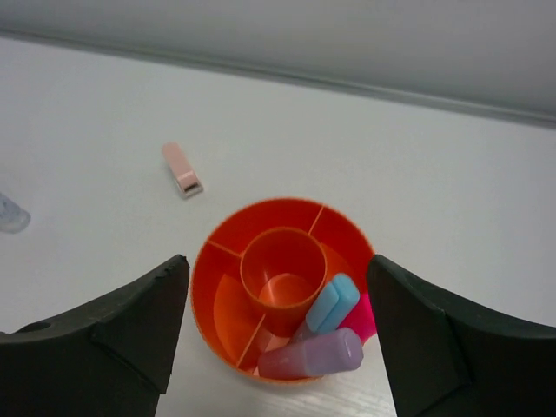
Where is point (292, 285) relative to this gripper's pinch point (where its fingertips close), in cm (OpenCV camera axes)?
(1.1, 4.7, 17.3)

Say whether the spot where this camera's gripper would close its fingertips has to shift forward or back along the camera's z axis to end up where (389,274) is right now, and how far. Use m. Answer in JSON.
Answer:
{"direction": "back", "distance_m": 0.030}

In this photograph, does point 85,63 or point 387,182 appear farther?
point 85,63

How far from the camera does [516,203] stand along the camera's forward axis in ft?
1.284

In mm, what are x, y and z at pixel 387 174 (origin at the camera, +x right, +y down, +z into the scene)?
(131, -46, 424)

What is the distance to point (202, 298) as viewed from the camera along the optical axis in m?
0.285

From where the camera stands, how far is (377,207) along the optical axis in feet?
1.311

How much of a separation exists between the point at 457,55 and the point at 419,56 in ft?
0.165

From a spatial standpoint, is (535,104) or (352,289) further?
(535,104)

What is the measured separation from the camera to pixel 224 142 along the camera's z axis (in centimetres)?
46.6

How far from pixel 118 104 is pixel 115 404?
1.742 ft

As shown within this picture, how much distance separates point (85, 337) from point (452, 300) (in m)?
0.090

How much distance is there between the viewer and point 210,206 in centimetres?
41.3

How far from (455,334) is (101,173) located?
0.474 meters

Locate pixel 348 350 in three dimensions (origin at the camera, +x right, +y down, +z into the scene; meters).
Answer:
(0.038, 0.079, 0.193)

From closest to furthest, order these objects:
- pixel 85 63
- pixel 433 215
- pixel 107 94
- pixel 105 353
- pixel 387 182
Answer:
pixel 105 353
pixel 433 215
pixel 387 182
pixel 107 94
pixel 85 63

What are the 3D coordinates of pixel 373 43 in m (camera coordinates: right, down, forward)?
(0.135, -0.245, 0.498)

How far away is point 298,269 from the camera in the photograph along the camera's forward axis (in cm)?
31.2

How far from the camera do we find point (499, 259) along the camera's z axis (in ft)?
1.172

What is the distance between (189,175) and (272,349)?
22.1 centimetres

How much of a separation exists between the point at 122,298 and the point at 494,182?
0.437m

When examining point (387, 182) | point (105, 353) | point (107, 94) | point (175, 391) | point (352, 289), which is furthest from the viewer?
point (107, 94)

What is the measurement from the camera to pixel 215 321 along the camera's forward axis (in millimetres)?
304

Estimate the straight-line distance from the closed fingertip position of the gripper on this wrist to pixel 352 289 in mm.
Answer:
94

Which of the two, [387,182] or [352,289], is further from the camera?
[387,182]

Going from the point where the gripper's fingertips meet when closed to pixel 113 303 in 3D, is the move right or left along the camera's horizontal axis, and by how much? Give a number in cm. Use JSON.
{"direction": "left", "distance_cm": 4.4}

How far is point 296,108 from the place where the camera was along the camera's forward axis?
495 mm
